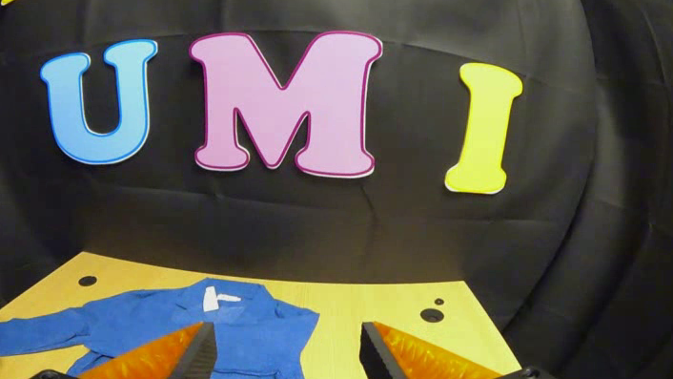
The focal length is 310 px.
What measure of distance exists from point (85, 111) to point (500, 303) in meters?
1.288

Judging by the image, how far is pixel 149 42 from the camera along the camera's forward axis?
1.505ft

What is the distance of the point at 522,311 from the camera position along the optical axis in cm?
77.5

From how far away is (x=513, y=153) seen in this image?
61.3cm

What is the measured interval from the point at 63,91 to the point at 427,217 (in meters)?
0.902

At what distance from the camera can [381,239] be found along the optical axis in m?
0.681

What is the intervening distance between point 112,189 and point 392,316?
2.425ft

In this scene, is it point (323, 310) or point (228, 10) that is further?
point (323, 310)

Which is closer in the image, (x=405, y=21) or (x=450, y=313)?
(x=405, y=21)

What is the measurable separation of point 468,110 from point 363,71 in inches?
9.26

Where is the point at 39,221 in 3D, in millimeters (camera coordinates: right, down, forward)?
(-884, 107, 581)

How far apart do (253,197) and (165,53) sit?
392 mm

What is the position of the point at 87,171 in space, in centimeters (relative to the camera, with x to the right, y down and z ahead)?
(-59.7, -5.5, 55.2)

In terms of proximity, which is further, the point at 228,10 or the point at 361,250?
the point at 361,250

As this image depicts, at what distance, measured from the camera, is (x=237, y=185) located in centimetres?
60.8

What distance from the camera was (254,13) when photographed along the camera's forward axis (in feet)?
1.538

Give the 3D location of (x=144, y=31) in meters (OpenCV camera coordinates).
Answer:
(-0.370, -0.375, 0.447)

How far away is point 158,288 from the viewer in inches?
23.75

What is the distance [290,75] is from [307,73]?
0.106ft

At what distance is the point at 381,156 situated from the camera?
594mm

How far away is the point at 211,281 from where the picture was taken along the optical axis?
0.664 metres
